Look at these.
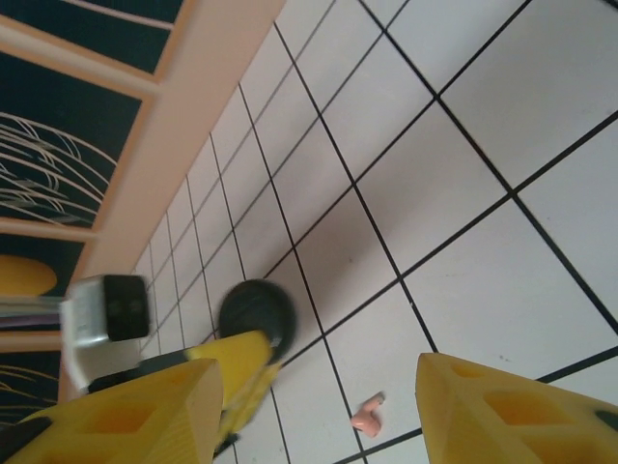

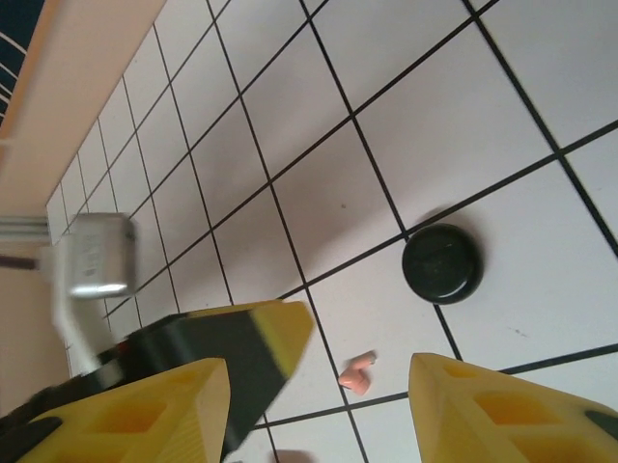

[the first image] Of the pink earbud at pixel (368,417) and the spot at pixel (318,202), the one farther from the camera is the spot at pixel (318,202).
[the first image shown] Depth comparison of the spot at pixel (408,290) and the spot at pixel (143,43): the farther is the spot at pixel (143,43).
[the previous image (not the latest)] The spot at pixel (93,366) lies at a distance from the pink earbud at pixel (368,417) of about nineteen centimetres.
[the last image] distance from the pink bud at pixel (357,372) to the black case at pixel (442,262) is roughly eleven centimetres
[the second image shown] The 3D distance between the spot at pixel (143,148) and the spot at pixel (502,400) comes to fifty-three centimetres.
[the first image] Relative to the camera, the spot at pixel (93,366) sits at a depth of twenty-two centimetres.
